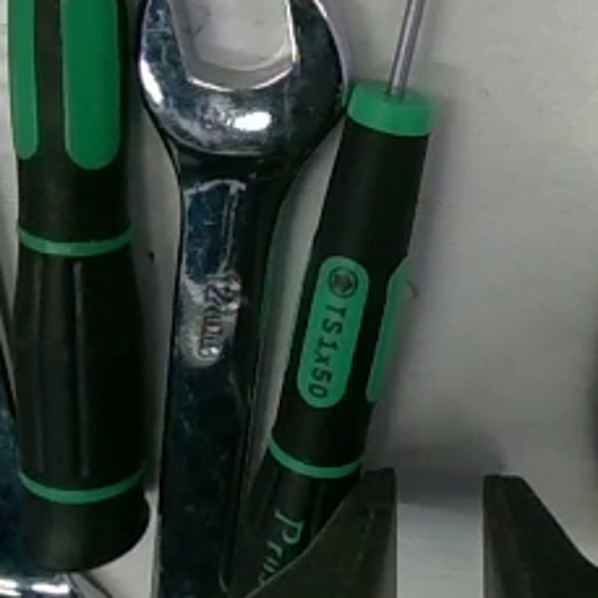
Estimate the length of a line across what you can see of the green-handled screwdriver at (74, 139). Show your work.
Physical size: about 1.2 cm
Opposite edges: (16, 142), (125, 138)
Apparent size = sqrt((125 - 16)^2 + (142 - 138)^2) = 109 px
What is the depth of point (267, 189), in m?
0.13
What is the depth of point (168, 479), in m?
0.15
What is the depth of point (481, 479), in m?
0.15
